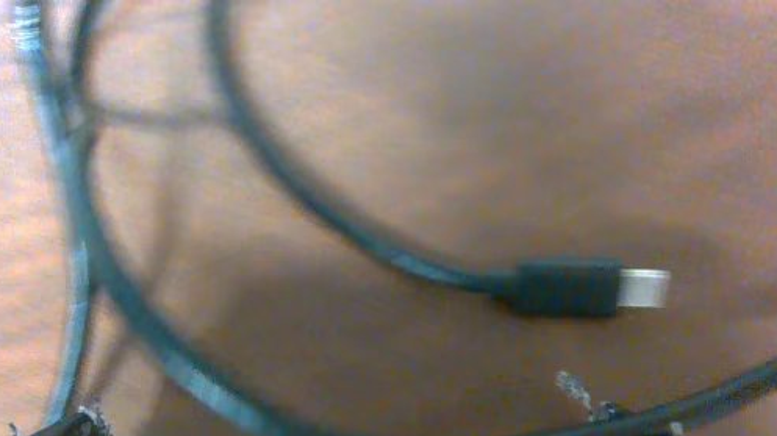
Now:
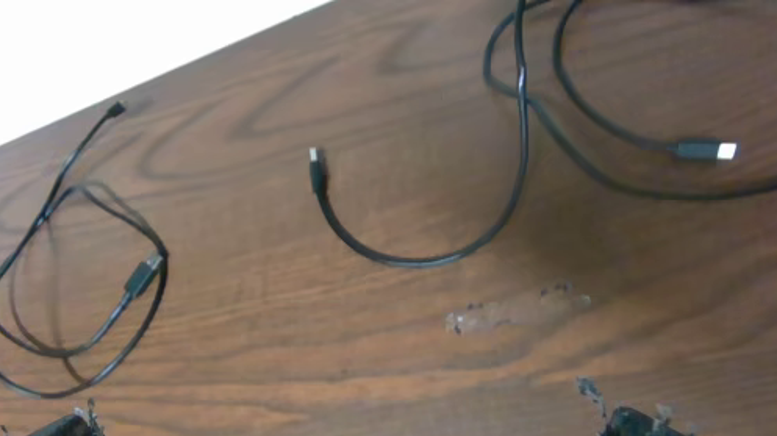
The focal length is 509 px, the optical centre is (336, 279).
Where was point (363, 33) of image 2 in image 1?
out of view
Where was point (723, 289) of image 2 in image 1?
out of view
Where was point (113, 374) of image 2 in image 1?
out of view
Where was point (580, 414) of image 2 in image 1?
out of view
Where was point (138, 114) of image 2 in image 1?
out of view
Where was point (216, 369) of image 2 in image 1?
out of view
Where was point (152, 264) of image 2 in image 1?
out of view
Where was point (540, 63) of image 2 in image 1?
out of view
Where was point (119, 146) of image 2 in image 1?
out of view
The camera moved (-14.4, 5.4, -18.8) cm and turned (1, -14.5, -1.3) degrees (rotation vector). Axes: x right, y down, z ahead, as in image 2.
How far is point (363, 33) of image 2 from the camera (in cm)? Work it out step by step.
Same point in image 1: out of view, so can't triangulate
Estimated depth ≈ 41.5 cm
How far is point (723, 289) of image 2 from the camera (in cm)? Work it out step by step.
Same point in image 1: out of view, so can't triangulate
Estimated depth ≈ 26.3 cm
